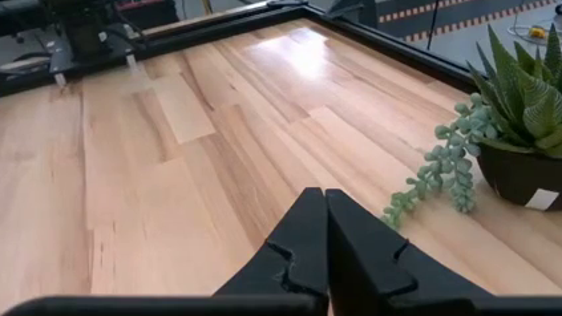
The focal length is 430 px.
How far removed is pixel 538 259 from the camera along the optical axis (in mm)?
265

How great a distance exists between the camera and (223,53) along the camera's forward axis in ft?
2.175

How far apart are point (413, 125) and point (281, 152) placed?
0.131 meters

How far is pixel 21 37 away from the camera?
996mm

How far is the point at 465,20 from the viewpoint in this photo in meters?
3.263

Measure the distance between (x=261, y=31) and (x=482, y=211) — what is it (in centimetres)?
53.4

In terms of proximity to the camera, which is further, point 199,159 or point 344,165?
point 199,159

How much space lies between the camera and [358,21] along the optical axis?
0.701 meters

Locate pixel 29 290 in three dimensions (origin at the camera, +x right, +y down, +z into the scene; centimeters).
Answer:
(-17.5, 9.2, 30.5)

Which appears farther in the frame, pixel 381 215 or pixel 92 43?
pixel 92 43

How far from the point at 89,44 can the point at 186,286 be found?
0.511m

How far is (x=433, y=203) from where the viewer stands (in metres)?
0.318

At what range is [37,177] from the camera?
43.0cm

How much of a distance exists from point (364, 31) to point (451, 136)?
1.144 feet

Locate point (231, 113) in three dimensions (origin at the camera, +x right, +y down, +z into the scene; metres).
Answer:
(-0.056, -0.051, 0.488)

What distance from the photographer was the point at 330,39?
0.655m

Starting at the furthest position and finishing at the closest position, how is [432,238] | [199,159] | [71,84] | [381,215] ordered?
[71,84] → [199,159] → [381,215] → [432,238]

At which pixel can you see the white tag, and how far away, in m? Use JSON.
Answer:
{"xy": [544, 199], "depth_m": 0.281}
